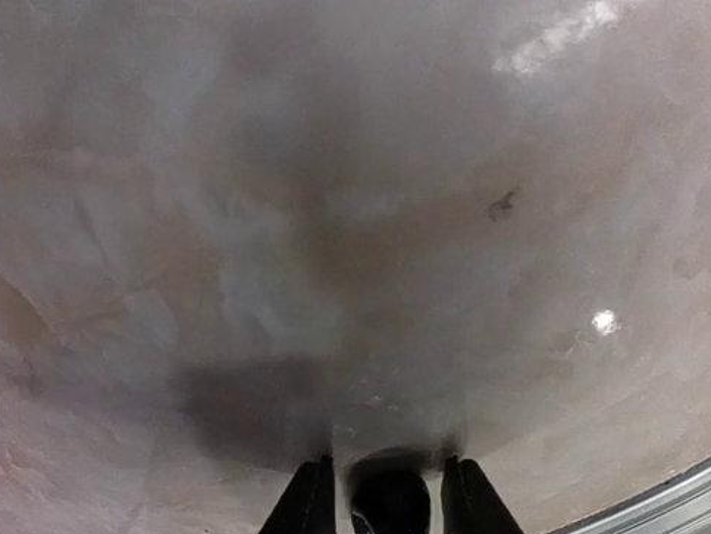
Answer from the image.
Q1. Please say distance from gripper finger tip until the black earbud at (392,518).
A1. 0.8 cm

